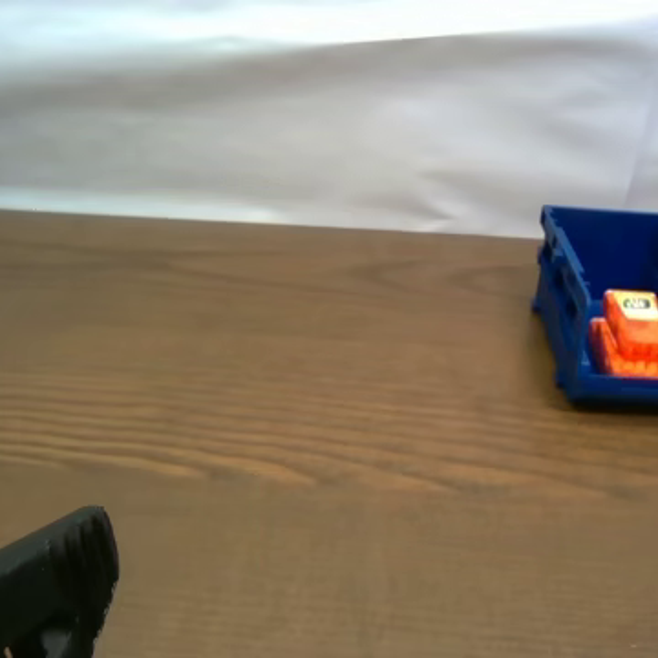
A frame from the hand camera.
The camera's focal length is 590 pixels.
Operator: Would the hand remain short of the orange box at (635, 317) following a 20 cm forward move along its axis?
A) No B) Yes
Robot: B)
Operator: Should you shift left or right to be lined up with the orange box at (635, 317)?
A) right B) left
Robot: A)
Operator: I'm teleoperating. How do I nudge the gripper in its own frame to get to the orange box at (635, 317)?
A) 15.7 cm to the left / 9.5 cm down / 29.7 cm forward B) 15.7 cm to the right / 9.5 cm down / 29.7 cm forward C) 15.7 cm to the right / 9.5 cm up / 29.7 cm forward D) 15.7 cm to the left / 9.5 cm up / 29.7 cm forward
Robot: B)
